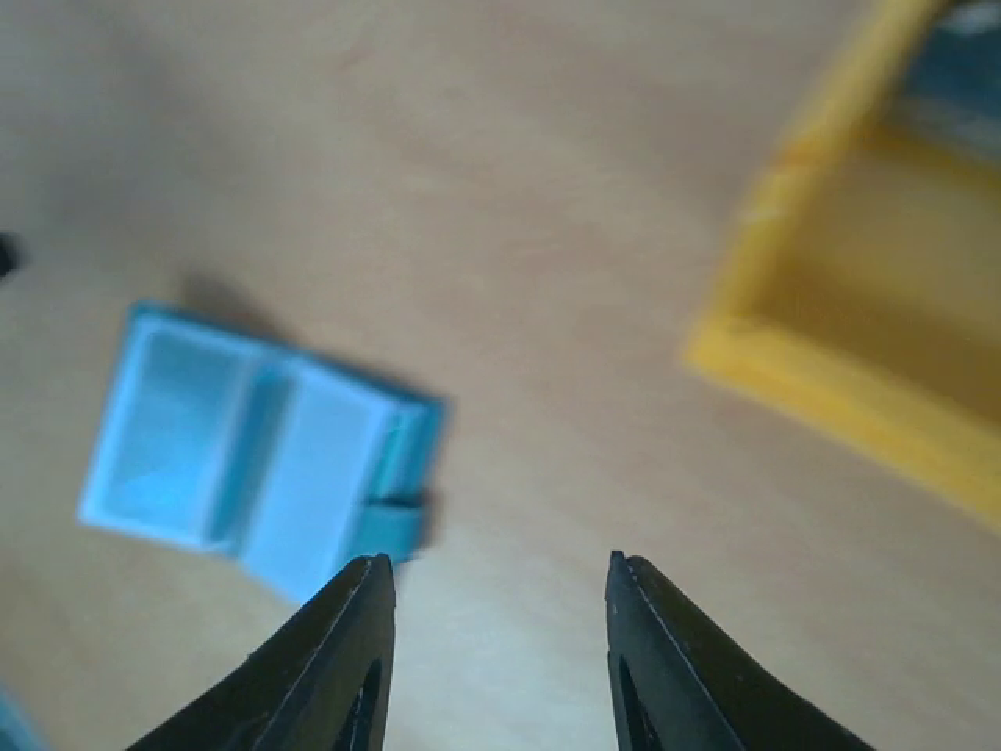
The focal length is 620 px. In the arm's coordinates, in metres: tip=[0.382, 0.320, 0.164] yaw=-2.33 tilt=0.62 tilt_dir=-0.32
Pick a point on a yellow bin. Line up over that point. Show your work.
Yellow bin: pixel (853, 316)
Where the gripper would land: (615, 498)
Error right in the image ≈ 0.084 m
Error up in the image ≈ 0.065 m
Image right, in the arm's axes = (cos(yaw), sin(yaw)) = (cos(-2.33), sin(-2.33)) = (-0.688, -0.725)
Image up, in the arm's axes = (-sin(yaw), cos(yaw)) = (0.725, -0.688)
Move = error right × image right + error up × image up = 0.084 × (-0.688, -0.725) + 0.065 × (0.725, -0.688) = (-0.011, -0.106) m
Goal = tip + move = (0.382, 0.320) + (-0.011, -0.106) = (0.371, 0.214) m
Distance to move = √((-0.011)² + (-0.106)²) = 0.107 m
Lined up to begin with (within 0.02 m)? 0.107 ≥ 0.02, so no
